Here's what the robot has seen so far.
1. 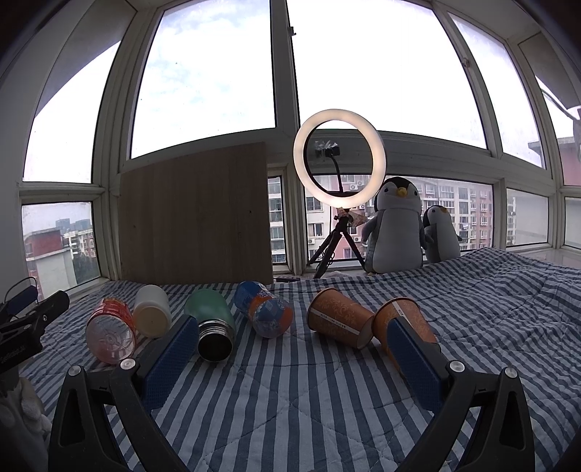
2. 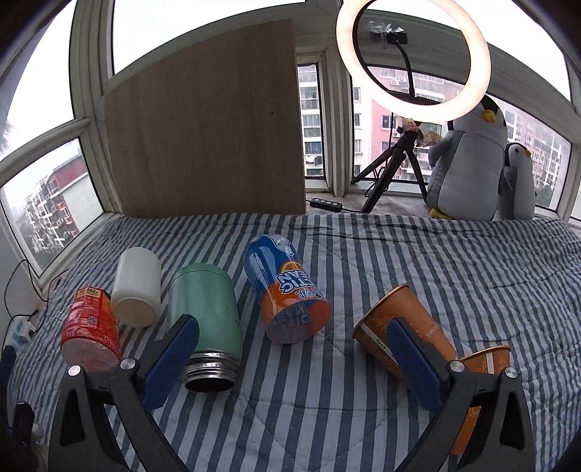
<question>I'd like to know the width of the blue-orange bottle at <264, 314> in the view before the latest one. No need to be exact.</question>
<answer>Roughly 55 millimeters.</answer>
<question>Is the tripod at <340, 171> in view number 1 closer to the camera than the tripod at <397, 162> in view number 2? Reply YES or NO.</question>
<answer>NO.</answer>
